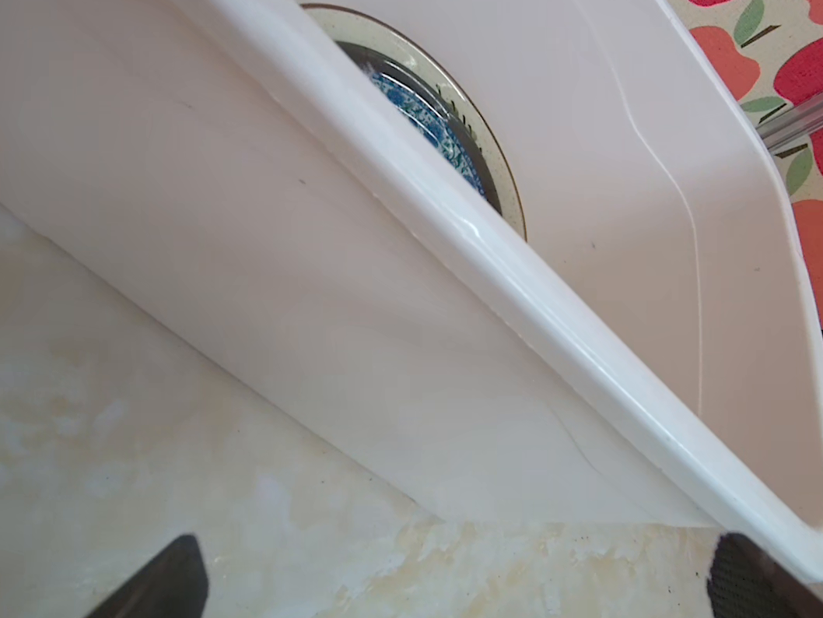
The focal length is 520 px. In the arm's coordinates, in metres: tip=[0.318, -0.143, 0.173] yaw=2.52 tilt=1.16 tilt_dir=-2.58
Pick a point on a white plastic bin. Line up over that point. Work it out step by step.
White plastic bin: pixel (589, 374)
Going straight down, the gripper lands at: (189, 577)
Gap right in the image ≈ 0.027 m
Gap up in the image ≈ 0.034 m
Image right, in the arm's axes = (cos(yaw), sin(yaw)) = (cos(2.52), sin(2.52)) = (-0.813, 0.582)
Image up, in the arm's axes = (-sin(yaw), cos(yaw)) = (-0.582, -0.813)
Move = gap right × image right + gap up × image up = 0.027 × (-0.813, 0.582) + 0.034 × (-0.582, -0.813) = (-0.042, -0.012) m
Target = tip + move = (0.318, -0.143) + (-0.042, -0.012) = (0.276, -0.155) m
Length of the move = √((-0.042)² + (-0.012)²) = 0.044 m
Lined up before moving (within 0.02 m)? 0.044 ≥ 0.02, so no
